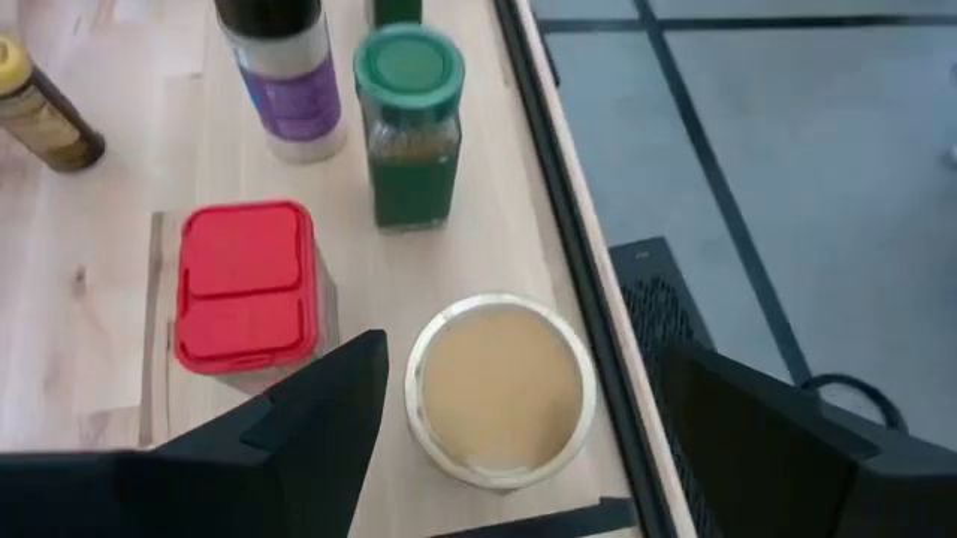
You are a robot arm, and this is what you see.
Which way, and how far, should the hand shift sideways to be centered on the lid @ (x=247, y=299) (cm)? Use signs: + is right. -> -9.4
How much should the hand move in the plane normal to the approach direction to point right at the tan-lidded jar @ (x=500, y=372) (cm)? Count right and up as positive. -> [-0.4, -2.3]
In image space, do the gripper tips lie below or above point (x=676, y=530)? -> above
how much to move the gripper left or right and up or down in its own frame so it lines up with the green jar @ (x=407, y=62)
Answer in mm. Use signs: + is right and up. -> [-40, 67]
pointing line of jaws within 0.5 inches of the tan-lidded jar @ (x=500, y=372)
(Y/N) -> N
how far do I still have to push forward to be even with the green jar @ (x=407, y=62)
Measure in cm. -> 11.5
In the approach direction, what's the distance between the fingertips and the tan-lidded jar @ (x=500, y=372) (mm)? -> 30
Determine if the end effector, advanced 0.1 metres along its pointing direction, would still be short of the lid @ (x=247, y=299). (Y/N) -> N
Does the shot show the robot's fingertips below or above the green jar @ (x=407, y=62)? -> below
